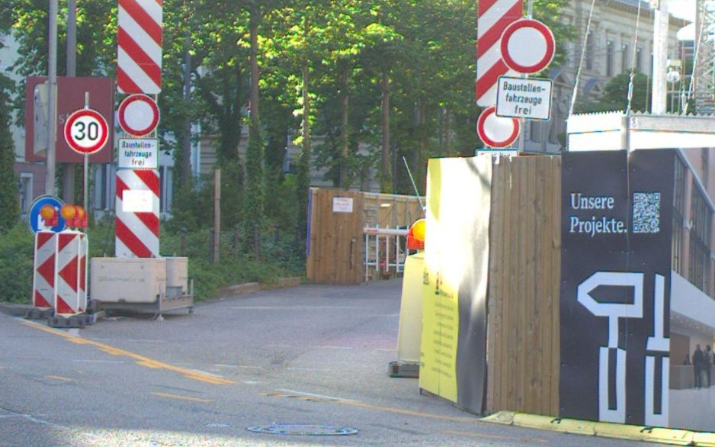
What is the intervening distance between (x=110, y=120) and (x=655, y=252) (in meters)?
17.7

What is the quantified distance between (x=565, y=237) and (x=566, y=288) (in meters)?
0.38

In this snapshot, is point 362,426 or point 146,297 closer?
point 362,426

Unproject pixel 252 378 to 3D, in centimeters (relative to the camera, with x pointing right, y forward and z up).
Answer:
(-93, 2322, -137)

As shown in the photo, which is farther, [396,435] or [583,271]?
[583,271]

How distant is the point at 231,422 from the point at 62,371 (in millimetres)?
4899

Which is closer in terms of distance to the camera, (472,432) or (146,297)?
(472,432)

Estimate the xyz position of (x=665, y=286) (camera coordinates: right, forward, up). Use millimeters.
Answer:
(2197, 18580, -444)

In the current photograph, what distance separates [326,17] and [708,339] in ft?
143

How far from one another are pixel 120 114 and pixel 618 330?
1740 centimetres

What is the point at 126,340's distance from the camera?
28.5 metres

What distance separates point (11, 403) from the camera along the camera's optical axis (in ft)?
65.2

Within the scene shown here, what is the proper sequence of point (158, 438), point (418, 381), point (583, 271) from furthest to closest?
point (418, 381) > point (583, 271) > point (158, 438)

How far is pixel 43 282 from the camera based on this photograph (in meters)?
38.5

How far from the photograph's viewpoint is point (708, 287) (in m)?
18.1

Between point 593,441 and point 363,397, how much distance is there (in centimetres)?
399

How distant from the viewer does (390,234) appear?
5619 cm

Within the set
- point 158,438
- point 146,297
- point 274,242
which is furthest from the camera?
point 274,242

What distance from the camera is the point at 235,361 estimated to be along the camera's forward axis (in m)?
25.1

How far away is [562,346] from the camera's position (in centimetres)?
1945

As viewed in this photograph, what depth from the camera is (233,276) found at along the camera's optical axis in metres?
44.9

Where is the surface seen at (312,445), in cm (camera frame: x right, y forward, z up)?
(-29, 1702, -143)

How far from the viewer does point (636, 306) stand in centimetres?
1879
